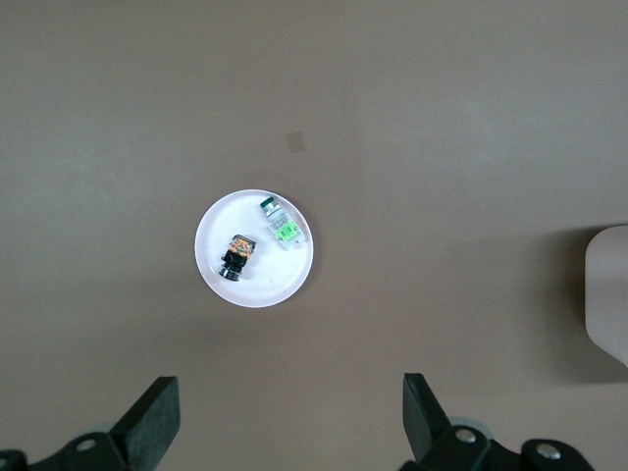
Point to a plate, then give the depth in millimeters. Write "can't see it" for anything that's not in the picture.
Answer: (267, 287), 610 millimetres
From this vantage point, how far off is pixel (384, 141) in millimeters?
Answer: Roughly 578 millimetres.
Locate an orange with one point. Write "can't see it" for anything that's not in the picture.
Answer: can't see it
